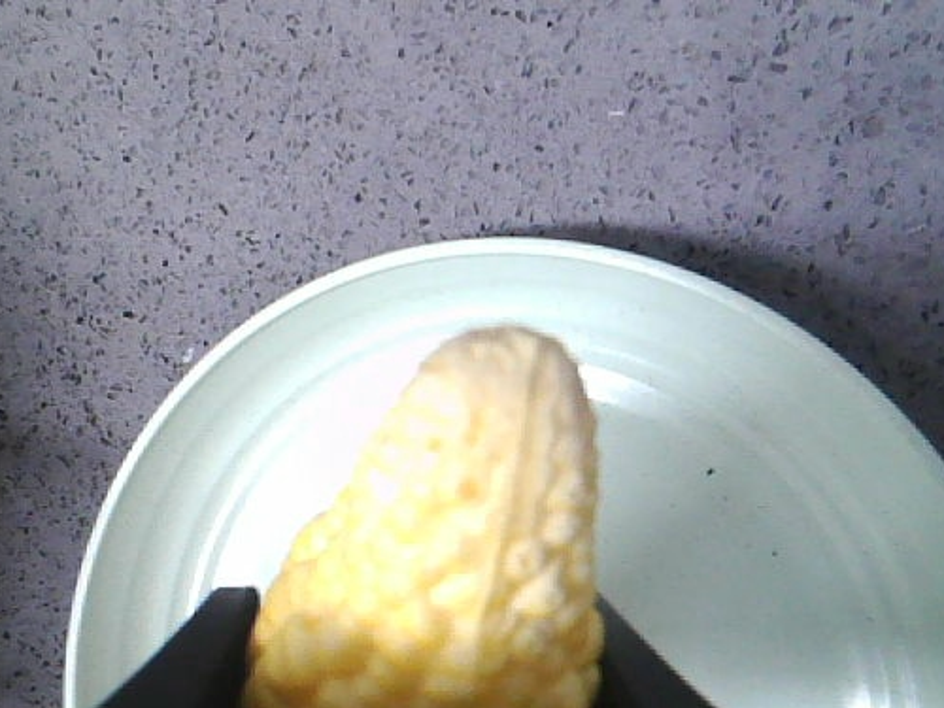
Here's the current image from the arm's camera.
In the gripper's own frame, what is the left/right and up/down move toward the corn? A rough figure will do. Answer in a sentence.
Answer: I'd say 2 mm to the right and 19 mm up.
how much distance between gripper fingers and the cream plate seen at [793, 546]
A rough figure will do. Tell me briefly.
Answer: approx 96 mm
